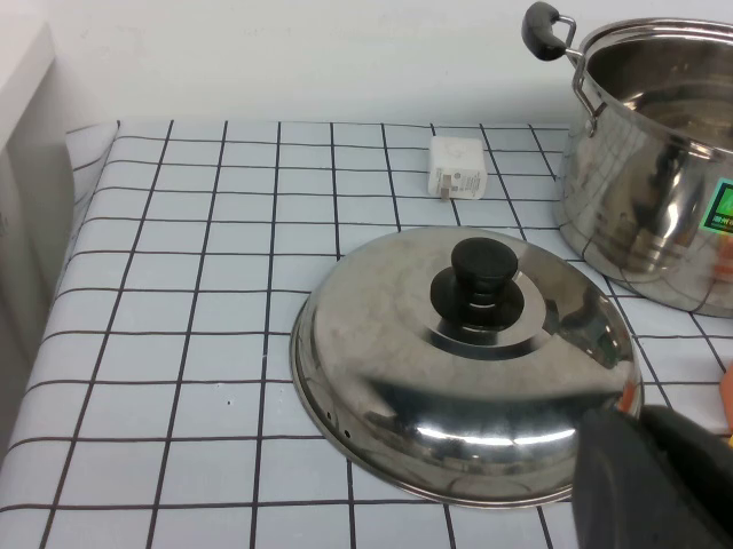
depth to the lid seen at (454, 351) (inches):
14.3
sensor-to-pot seen at (645, 208) distance (inches):
17.9
the black knob seen at (485, 263) grasp width (inches):
1.4
straight-line distance the pot seen at (645, 208) to the black knob seen at (485, 263) (inches):
5.8
